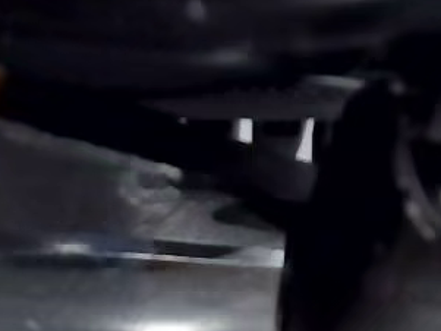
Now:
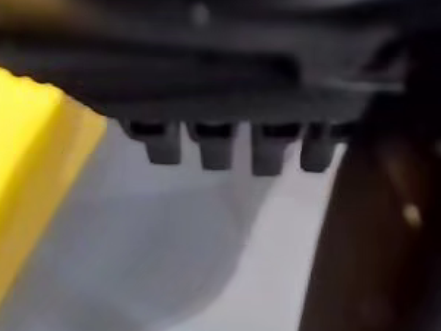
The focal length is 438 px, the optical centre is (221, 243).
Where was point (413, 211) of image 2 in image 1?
on the gripper
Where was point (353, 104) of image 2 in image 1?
on the gripper
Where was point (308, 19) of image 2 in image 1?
on the gripper
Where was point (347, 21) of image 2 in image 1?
on the gripper
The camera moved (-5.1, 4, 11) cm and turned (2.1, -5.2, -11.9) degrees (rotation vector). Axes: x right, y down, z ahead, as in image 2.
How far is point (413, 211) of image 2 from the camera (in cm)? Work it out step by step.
Same point in image 1: it moves with the camera, so can't triangulate
Estimated depth ≈ 4.8 cm
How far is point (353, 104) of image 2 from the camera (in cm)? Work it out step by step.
Same point in image 1: it moves with the camera, so can't triangulate
Estimated depth ≈ 6.0 cm
